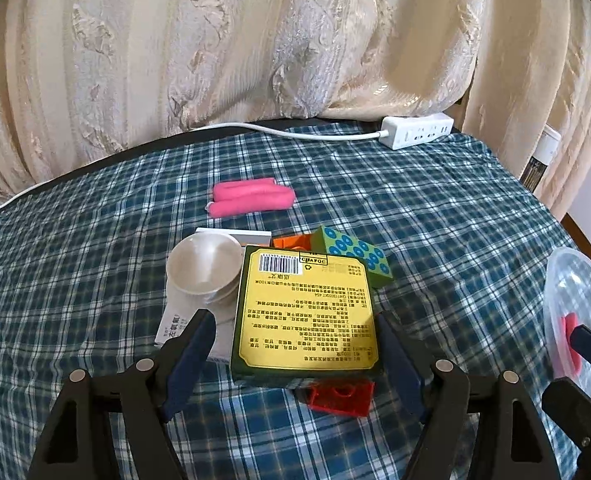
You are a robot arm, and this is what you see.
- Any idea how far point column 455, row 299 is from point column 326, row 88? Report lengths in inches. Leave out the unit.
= 12.1
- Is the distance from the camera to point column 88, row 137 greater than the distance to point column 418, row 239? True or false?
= True.
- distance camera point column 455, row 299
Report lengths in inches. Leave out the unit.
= 6.9
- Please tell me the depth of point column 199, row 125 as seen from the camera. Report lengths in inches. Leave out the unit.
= 14.3
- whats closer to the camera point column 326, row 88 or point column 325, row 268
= point column 325, row 268
